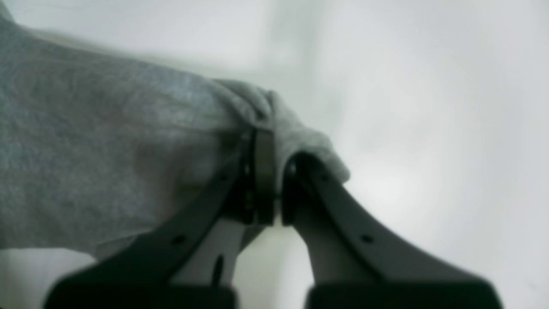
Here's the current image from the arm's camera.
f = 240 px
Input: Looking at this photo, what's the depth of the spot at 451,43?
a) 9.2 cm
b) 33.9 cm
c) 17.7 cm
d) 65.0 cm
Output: c
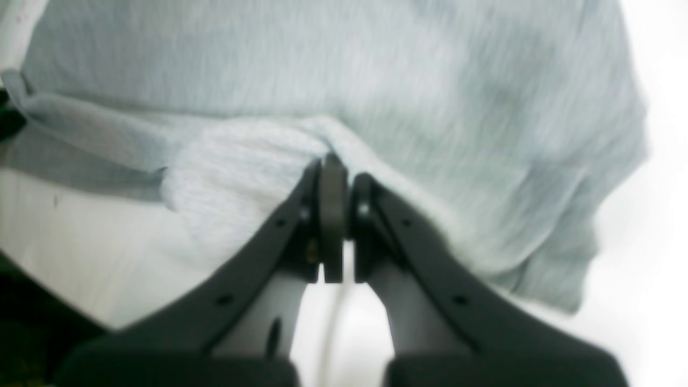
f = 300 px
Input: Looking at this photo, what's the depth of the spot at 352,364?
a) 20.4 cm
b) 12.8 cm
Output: a
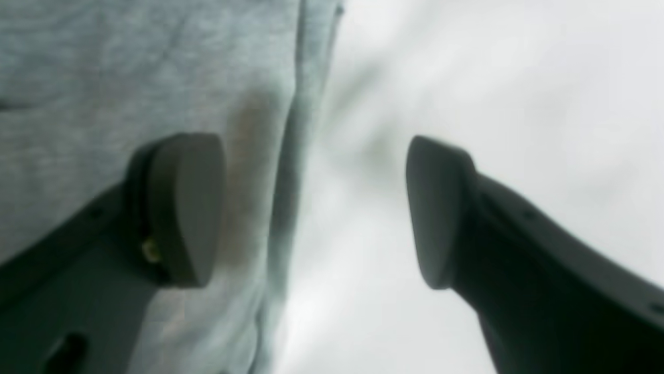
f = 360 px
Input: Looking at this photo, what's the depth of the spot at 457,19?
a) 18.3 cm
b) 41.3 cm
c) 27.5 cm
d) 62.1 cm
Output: a
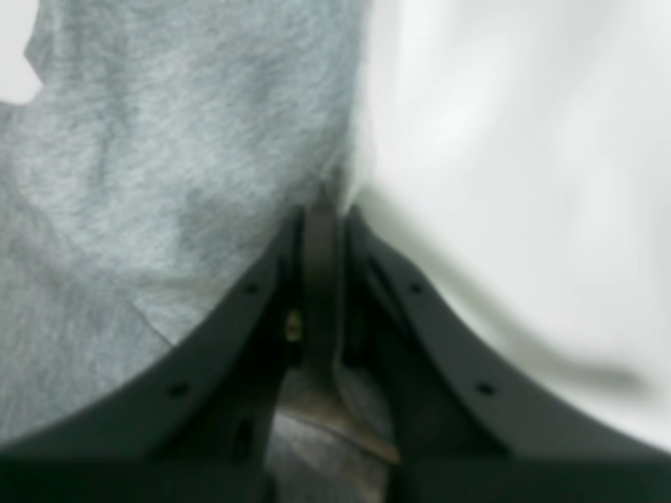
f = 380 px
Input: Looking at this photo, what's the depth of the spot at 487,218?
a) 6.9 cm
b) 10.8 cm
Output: b
